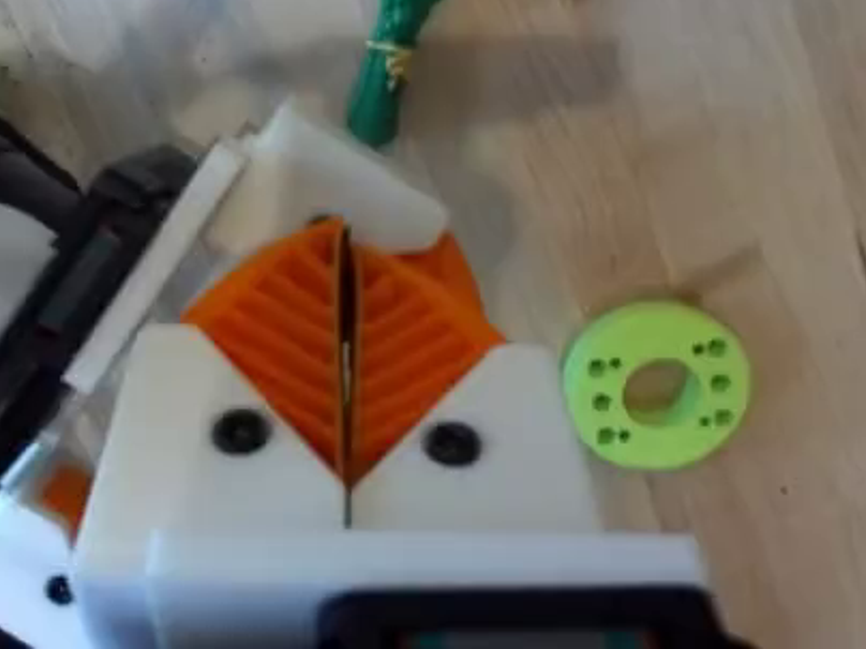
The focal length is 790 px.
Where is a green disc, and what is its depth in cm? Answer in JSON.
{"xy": [652, 330], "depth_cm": 38.4}
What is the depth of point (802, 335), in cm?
39.9
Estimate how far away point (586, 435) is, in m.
0.40
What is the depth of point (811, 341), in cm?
40.0
